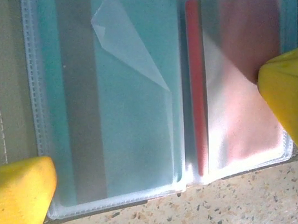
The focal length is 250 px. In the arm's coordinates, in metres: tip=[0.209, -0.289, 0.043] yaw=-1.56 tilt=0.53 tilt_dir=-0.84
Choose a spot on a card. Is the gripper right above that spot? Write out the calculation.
Card: pixel (245, 48)
Going straight down, the gripper lands at: (157, 149)
Offset right in the picture ≈ 0.045 m
Offset up in the picture ≈ 0.046 m
Picture right, in the arm's axes = (cos(yaw), sin(yaw)) = (cos(-1.56), sin(-1.56)) = (0.011, -1.000)
Picture up, in the arm's axes = (-sin(yaw), cos(yaw)) = (1.000, 0.011)
Move = offset right × picture right + offset up × picture up = 0.045 × (0.011, -1.000) + 0.046 × (1.000, 0.011) = (0.046, -0.044) m
Target = tip + move = (0.209, -0.289) + (0.046, -0.044) = (0.255, -0.333) m
Distance to move = √(0.046² + (-0.044)²) = 0.064 m
Lined up (within 0.02 m)? 0.064 ≥ 0.02, so no
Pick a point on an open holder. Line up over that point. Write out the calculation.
Open holder: pixel (7, 55)
Going straight down, the gripper lands at: (157, 149)
Offset right in the picture ≈ -0.057 m
Offset up in the picture ≈ 0.044 m
Picture right, in the arm's axes = (cos(yaw), sin(yaw)) = (cos(-1.56), sin(-1.56)) = (0.011, -1.000)
Picture up, in the arm's axes = (-sin(yaw), cos(yaw)) = (1.000, 0.011)
Move = offset right × picture right + offset up × picture up = -0.057 × (0.011, -1.000) + 0.044 × (1.000, 0.011) = (0.043, 0.057) m
Target = tip + move = (0.209, -0.289) + (0.043, 0.057) = (0.252, -0.232) m
Distance to move = √(0.043² + 0.057²) = 0.071 m
Lined up already (within 0.02 m)? 0.071 ≥ 0.02, so no
